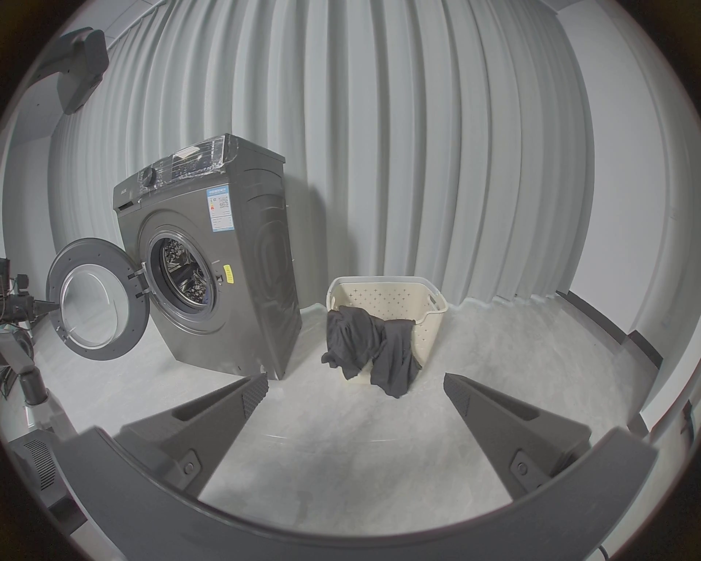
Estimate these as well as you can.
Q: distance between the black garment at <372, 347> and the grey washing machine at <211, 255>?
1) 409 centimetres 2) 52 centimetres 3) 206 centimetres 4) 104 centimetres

2) 52 centimetres

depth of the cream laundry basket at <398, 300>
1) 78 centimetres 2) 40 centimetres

1) 78 centimetres

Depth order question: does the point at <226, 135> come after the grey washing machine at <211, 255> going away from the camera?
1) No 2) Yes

1) No

